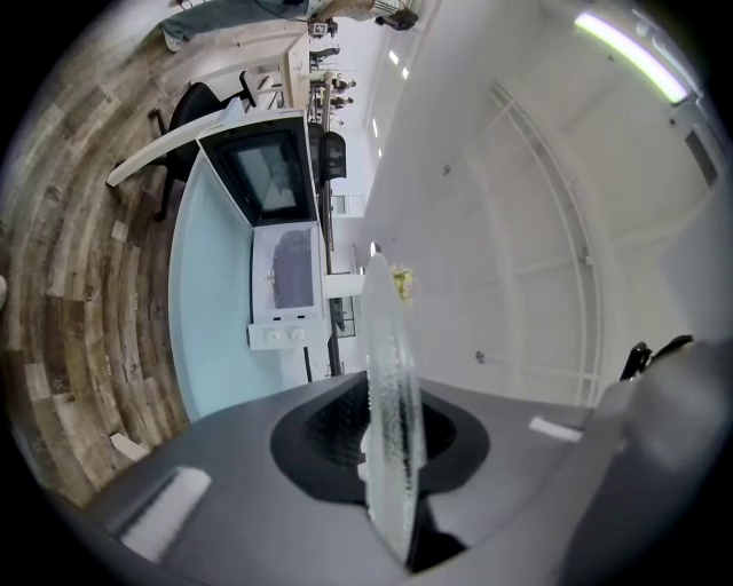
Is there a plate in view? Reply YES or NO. YES
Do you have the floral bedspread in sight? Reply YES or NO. NO
